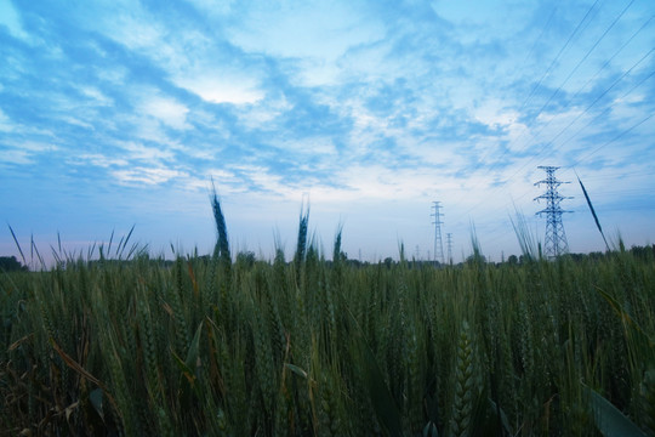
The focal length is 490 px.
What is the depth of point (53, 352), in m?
1.006
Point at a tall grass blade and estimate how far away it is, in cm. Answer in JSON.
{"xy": [593, 213], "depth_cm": 95.4}
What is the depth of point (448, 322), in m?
0.719
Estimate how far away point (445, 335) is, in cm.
69.7
